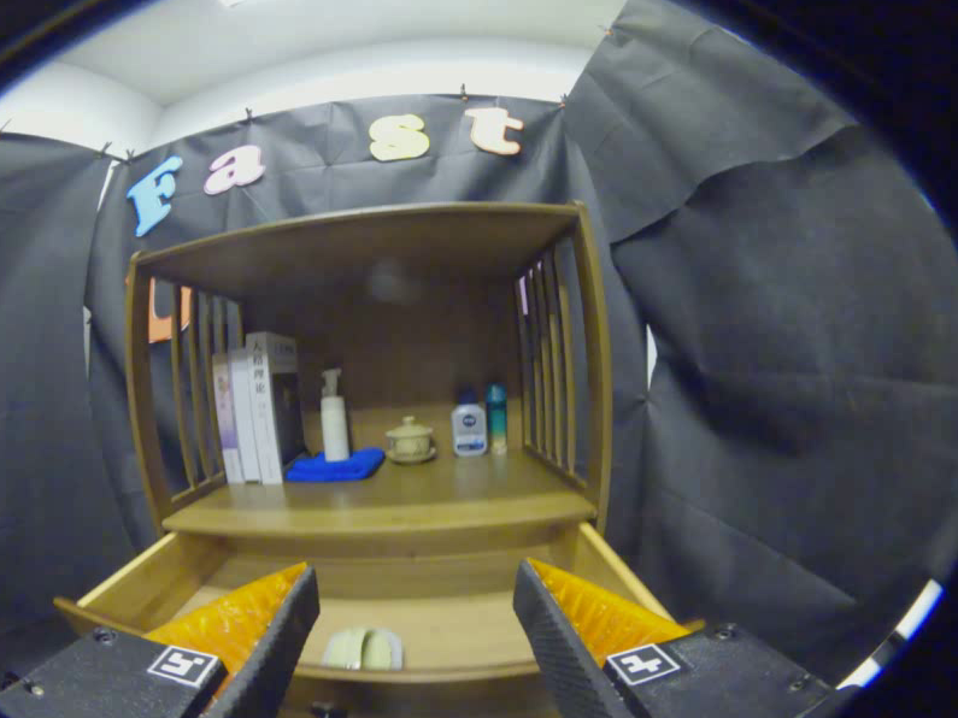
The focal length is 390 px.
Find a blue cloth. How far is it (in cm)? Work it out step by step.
Pixel: (311, 469)
Opposite edges: (286, 472), (381, 462)
Span in pixels = √((381 − 286)² + (472 − 462)²) = 96 px
Physical span ≈ 15.8 cm
Distance = focal length × physical span ÷ span in pixels = 390 × 15.8 ÷ 96 = 64.2 cm
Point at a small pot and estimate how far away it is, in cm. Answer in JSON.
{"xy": [413, 448], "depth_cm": 66.0}
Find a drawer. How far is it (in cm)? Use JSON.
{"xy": [424, 587], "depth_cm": 43.0}
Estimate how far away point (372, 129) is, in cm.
90.4
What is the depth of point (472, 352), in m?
0.712
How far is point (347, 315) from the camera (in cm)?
70.5
